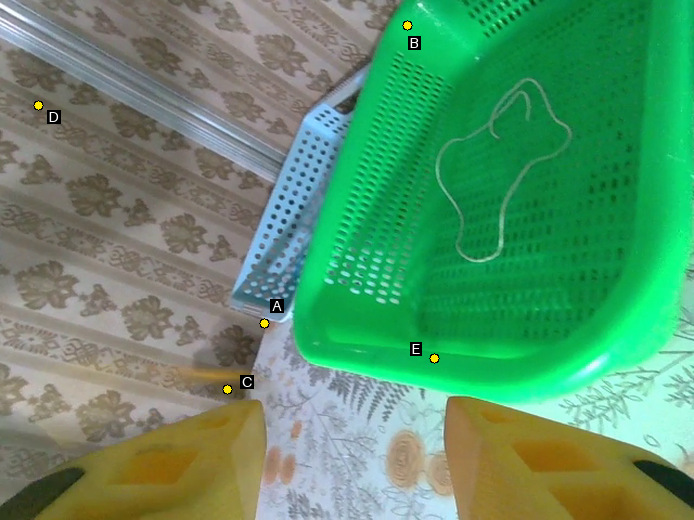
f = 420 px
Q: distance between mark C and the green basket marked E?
551 millimeters.
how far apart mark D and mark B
528 millimeters.
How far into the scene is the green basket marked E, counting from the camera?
195 millimeters.
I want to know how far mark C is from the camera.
668 millimeters.
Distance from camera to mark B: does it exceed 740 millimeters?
No.
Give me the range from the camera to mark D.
591 millimeters.
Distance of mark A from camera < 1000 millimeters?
Yes.
